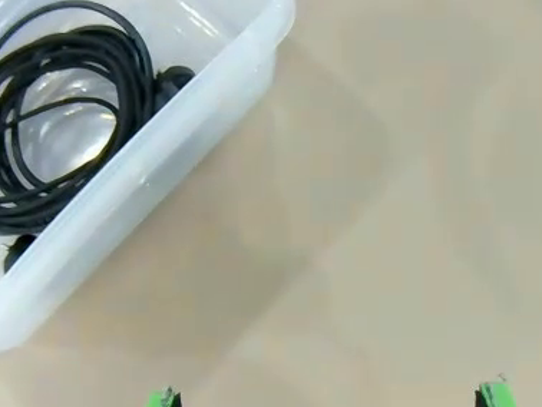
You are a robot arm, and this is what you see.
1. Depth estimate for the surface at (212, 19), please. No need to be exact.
39 cm.
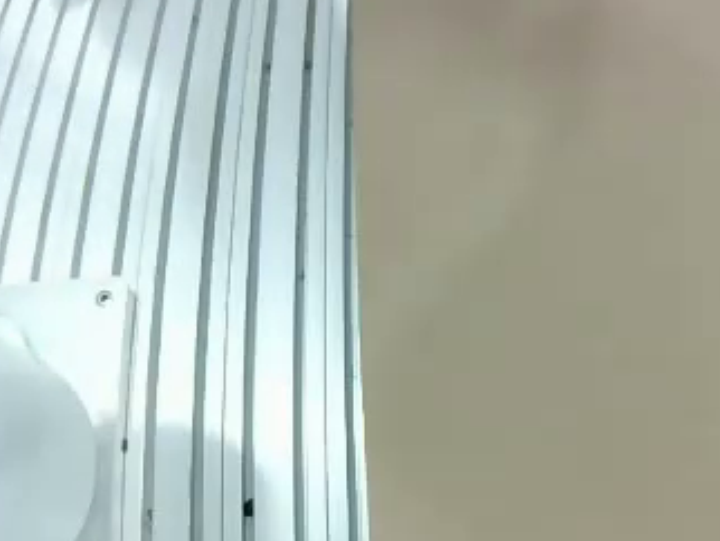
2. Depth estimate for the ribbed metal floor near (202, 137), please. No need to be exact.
55 cm.
